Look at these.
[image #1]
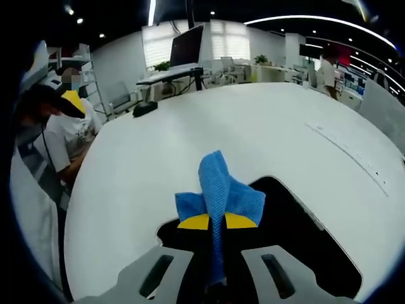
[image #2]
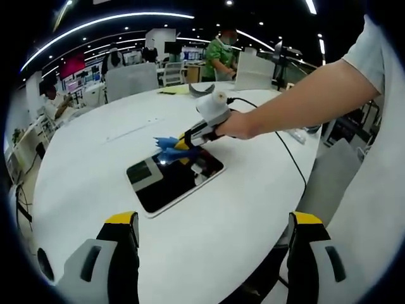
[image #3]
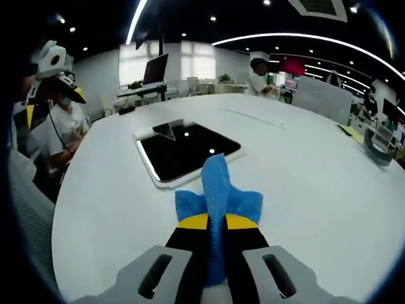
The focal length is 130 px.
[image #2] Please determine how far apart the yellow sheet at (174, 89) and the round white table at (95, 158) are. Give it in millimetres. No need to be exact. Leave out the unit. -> 813
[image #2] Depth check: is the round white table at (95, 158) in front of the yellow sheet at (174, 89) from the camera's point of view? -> yes
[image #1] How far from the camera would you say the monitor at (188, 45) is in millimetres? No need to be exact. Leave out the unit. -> 513
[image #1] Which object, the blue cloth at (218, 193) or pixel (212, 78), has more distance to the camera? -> pixel (212, 78)
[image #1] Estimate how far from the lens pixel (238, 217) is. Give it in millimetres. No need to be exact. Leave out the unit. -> 92
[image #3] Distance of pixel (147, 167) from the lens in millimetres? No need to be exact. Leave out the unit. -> 189
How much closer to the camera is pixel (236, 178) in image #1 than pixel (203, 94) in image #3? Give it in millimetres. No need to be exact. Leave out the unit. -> 3947
